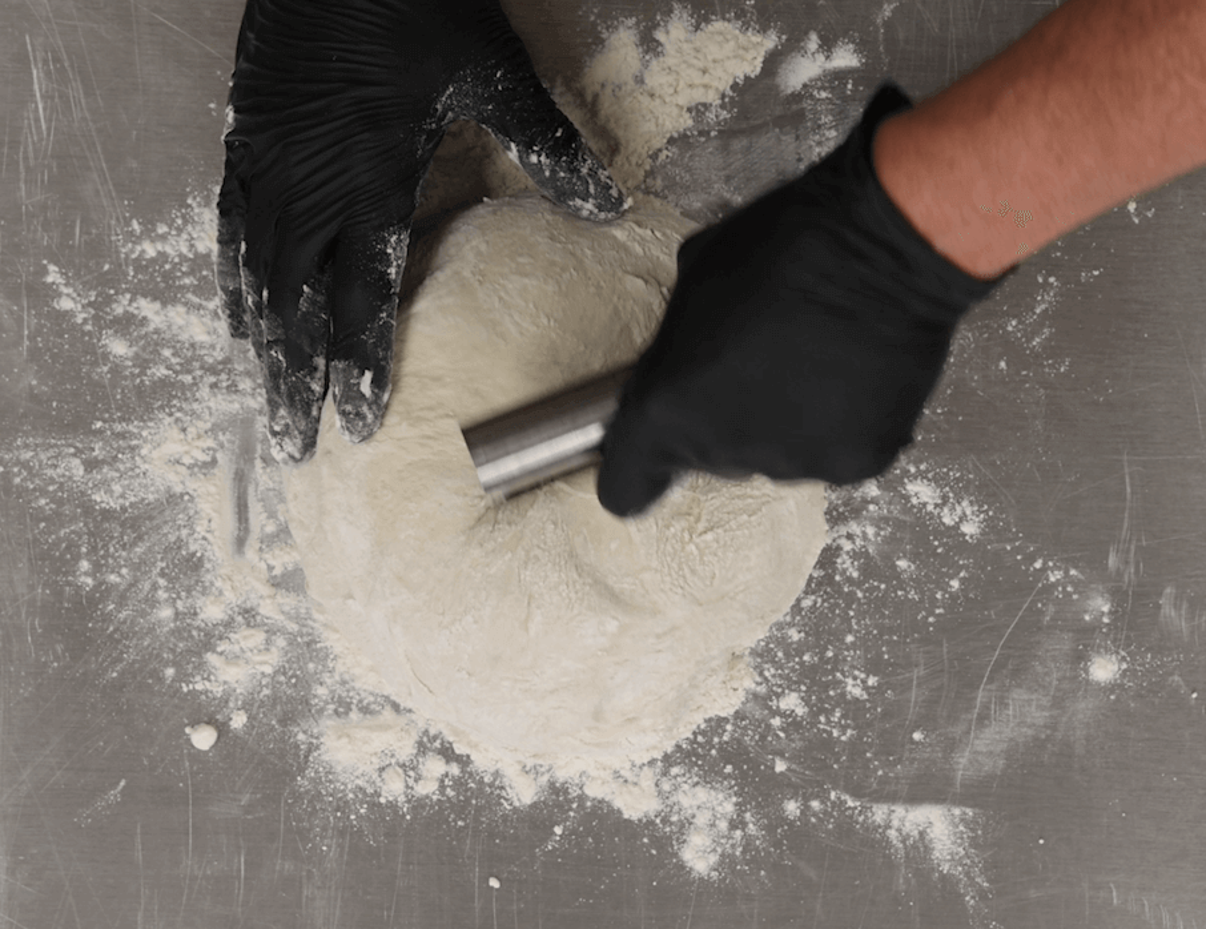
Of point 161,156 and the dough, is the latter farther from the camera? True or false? false
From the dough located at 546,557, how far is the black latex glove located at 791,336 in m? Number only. 0.141
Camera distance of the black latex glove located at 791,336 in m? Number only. 0.304
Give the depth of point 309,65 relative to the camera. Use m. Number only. 0.393
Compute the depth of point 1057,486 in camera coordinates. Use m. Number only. 0.473
